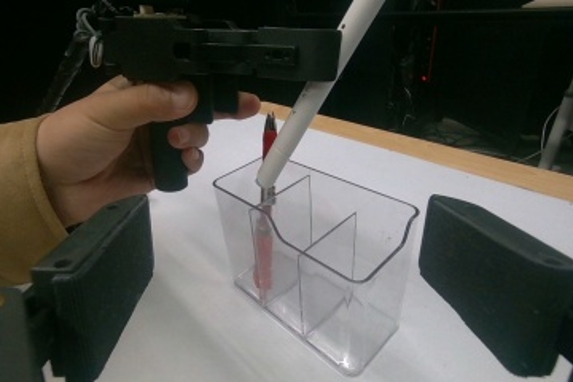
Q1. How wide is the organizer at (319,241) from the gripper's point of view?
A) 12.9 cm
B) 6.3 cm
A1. A

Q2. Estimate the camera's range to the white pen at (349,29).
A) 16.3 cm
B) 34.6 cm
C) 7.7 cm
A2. A

